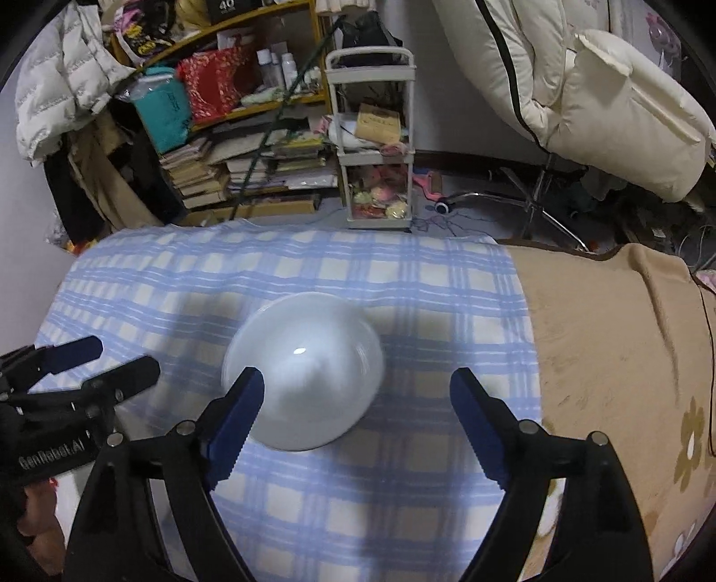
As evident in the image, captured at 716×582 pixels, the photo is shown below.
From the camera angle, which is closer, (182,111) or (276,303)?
(276,303)

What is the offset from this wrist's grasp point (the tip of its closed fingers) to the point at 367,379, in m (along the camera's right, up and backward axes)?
(0.005, -0.013, -0.031)

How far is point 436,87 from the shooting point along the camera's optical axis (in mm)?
779

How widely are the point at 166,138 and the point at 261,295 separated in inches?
33.96

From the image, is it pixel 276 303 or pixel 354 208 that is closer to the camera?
pixel 276 303

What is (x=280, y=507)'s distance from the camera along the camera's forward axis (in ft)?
0.516

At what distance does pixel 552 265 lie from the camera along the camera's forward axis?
0.867 ft

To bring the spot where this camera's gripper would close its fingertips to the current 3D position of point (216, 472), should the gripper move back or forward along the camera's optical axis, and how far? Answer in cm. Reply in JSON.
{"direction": "back", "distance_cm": 6.9}

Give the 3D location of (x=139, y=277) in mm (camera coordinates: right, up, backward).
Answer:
(-306, 27, -297)

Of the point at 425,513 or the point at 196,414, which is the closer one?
the point at 425,513

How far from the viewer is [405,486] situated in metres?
0.157

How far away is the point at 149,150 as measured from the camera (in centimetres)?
74.7

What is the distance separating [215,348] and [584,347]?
14.03 inches

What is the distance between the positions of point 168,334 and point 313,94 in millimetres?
743

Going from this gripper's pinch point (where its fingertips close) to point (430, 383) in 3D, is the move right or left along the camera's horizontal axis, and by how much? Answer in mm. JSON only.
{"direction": "right", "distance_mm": 55}

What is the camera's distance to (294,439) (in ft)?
0.478

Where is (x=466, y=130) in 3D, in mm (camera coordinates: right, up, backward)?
(444, 675, -909)

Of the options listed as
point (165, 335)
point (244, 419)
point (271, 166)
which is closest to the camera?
point (244, 419)

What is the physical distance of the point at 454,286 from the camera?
0.830 feet

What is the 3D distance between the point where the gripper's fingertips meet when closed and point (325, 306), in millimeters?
75

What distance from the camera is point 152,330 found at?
256 mm

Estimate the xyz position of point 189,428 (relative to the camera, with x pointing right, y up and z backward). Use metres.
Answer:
(-0.051, -0.040, -0.066)

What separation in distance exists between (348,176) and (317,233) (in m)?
0.683

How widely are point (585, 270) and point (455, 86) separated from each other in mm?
904

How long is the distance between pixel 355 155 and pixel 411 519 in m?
0.709

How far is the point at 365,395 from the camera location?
15.1cm

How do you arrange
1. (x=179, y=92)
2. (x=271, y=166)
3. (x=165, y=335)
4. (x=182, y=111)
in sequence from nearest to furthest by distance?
1. (x=165, y=335)
2. (x=179, y=92)
3. (x=182, y=111)
4. (x=271, y=166)
